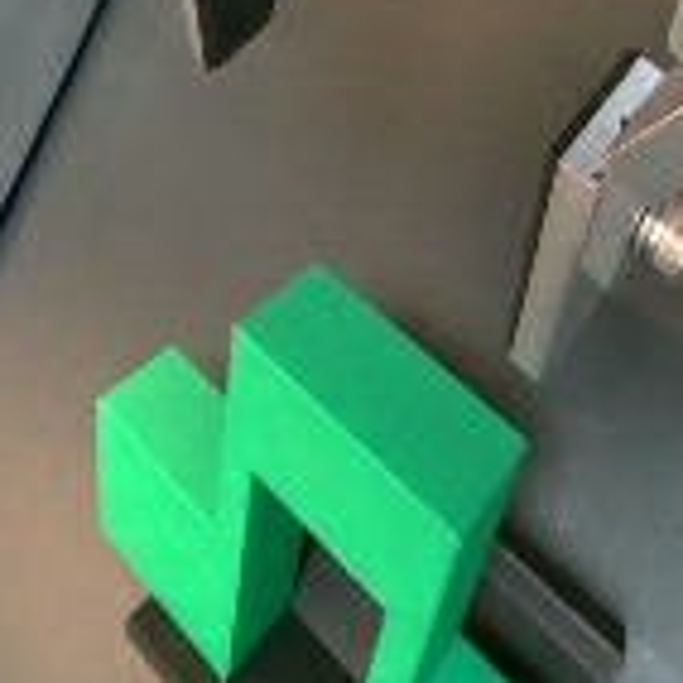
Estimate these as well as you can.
The front-to-back separation from the spot at (x=507, y=608) back to the spot at (x=315, y=60) is 5.2cm.
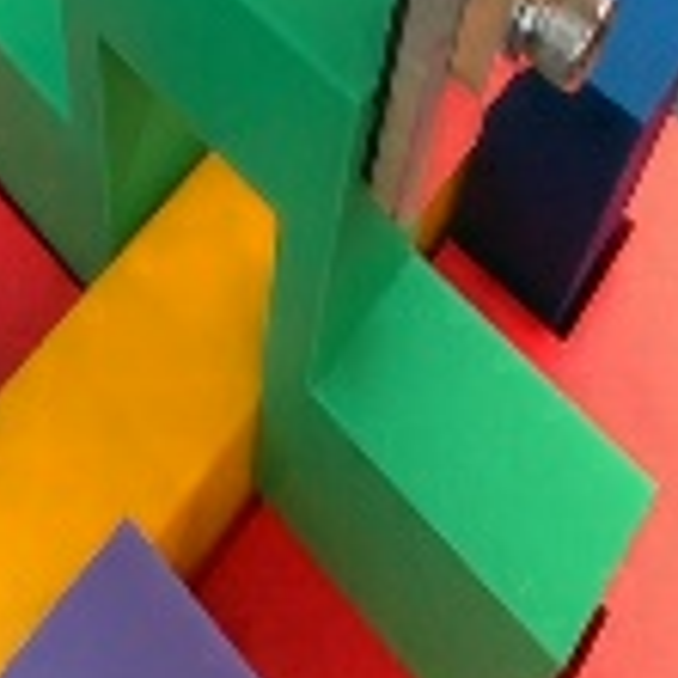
The front-to-back separation from the spot at (x=473, y=674) back to the spot at (x=571, y=375) is 4.5cm.
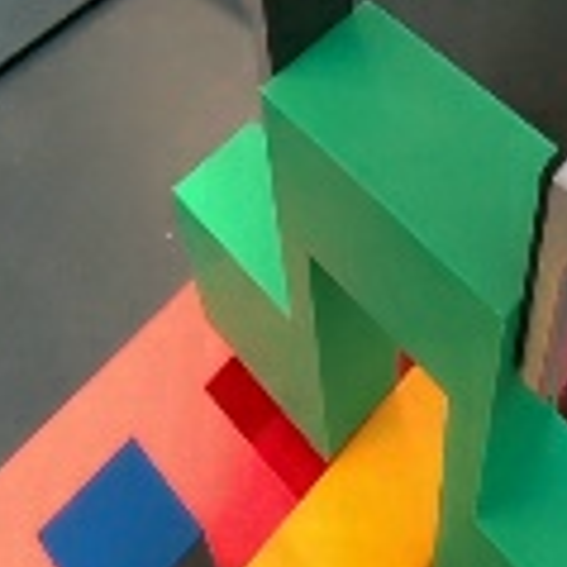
The front-to-back separation from the spot at (x=488, y=545) back to the spot at (x=40, y=202) is 24.4cm.
